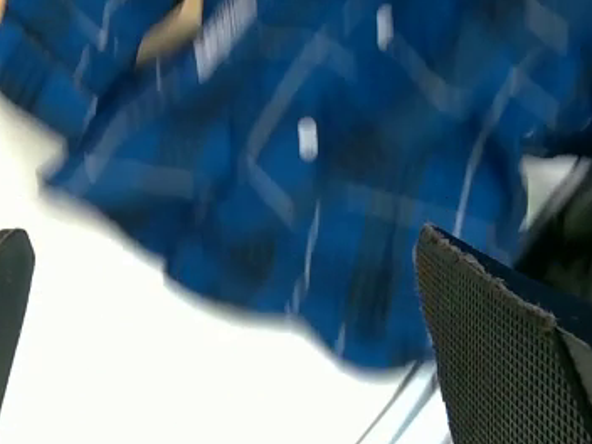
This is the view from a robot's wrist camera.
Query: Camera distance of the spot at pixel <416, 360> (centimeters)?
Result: 52.1 cm
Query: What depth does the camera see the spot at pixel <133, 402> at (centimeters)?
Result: 44.6 cm
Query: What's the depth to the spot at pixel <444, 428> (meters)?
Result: 0.512 m
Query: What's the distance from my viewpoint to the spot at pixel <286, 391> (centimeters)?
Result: 48.6 cm
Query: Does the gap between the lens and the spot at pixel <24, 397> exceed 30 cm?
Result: Yes
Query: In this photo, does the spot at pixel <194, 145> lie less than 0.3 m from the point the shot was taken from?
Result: No
